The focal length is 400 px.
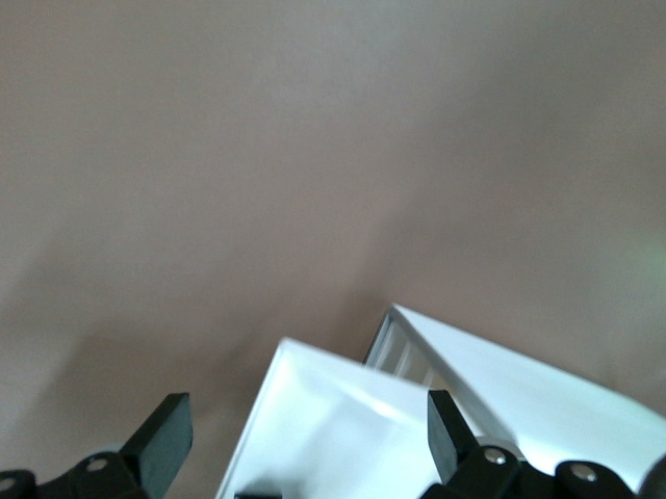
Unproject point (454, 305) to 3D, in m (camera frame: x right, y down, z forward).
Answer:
(0.144, 0.065, 0.488)

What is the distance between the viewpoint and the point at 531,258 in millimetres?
488

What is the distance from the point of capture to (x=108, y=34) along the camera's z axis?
15.85 inches

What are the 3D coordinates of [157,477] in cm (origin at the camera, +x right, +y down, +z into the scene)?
(-5.4, 6.9, 12.1)

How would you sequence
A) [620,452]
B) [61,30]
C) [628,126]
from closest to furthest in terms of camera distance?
[620,452]
[61,30]
[628,126]

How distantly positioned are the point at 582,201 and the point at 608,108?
0.361 ft

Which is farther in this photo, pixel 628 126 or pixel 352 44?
pixel 628 126

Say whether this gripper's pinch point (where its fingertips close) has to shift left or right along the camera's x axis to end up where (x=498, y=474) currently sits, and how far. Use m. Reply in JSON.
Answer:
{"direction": "right", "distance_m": 0.050}

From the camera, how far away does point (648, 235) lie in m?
0.50

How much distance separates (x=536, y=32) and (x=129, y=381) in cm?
60.8

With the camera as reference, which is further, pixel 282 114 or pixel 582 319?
pixel 582 319

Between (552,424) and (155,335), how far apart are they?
399 millimetres

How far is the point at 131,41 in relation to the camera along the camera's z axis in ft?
1.33

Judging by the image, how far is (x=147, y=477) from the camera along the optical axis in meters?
0.12

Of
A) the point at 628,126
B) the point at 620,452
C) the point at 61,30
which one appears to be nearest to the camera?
the point at 620,452

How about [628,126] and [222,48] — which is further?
[628,126]

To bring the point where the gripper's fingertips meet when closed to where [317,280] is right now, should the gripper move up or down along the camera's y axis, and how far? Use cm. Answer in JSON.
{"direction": "up", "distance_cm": 2.6}

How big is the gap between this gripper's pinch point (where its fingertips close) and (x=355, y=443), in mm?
133

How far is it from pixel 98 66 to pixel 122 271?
215mm

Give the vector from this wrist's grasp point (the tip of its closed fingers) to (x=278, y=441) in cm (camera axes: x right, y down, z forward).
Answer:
(-2.7, 6.7, 10.3)

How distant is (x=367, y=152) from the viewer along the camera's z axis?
17.64 inches

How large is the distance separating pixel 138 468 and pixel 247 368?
37.5 centimetres

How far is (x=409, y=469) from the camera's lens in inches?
11.04

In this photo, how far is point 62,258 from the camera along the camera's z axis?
43.3 cm

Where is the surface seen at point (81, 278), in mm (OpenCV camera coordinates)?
(-279, 30, 439)

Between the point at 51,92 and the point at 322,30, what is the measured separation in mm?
284

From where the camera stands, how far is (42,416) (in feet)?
1.51
